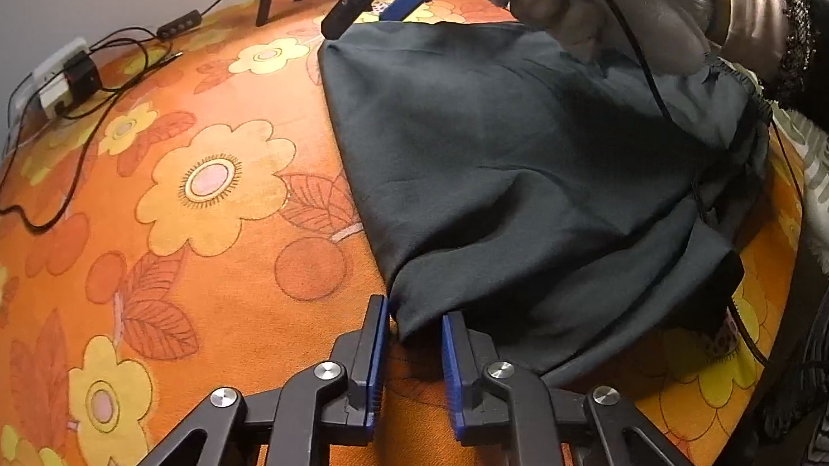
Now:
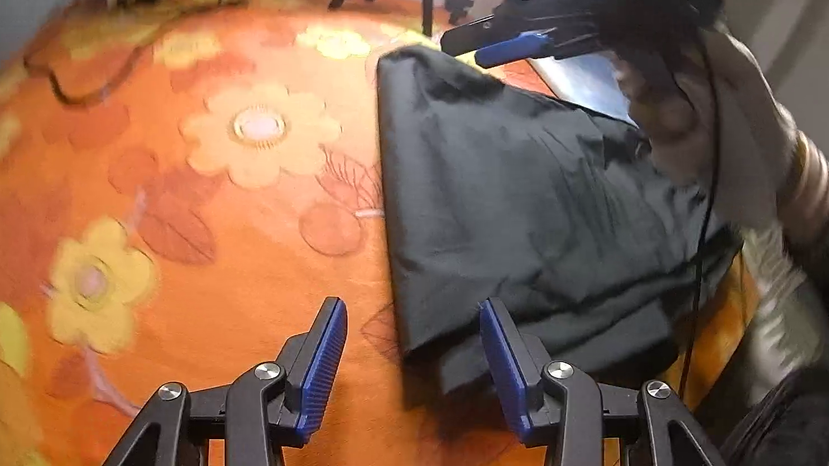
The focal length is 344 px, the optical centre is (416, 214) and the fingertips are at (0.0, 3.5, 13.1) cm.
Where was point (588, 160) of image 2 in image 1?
[581, 74]
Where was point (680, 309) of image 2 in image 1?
[740, 207]
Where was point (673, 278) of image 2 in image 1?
[722, 175]
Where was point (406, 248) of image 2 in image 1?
[391, 262]
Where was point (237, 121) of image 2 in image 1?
[187, 184]
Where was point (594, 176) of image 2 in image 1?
[595, 88]
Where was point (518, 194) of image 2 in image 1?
[511, 143]
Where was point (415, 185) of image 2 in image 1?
[382, 182]
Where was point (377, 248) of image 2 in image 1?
[366, 272]
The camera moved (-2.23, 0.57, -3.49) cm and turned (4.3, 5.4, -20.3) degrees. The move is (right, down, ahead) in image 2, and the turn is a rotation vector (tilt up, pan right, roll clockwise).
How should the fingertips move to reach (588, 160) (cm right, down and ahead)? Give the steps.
Match in image 1: (581, 74)
Lens distortion: too large to triangulate
Depth by eye ≈ 28.1 cm
Right of the camera ≈ 15.5 cm
Down from the camera ≈ -4.9 cm
From the fingertips = (right, down, depth) - fingertips = (15.5, -4.9, 28.1) - (0.0, 3.5, 13.1) = (15.5, -8.4, 15.0) cm
Would the fingertips close on that exact spot? no
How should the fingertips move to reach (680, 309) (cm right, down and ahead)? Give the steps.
Match in image 1: (740, 207)
Lens distortion: too large to triangulate
Depth by eye ≈ 20.6 cm
Right of the camera ≈ 21.0 cm
Down from the camera ≈ 7.6 cm
From the fingertips = (right, down, depth) - fingertips = (21.0, 7.6, 20.6) - (0.0, 3.5, 13.1) = (21.0, 4.1, 7.5) cm
Would the fingertips close on that exact spot? no
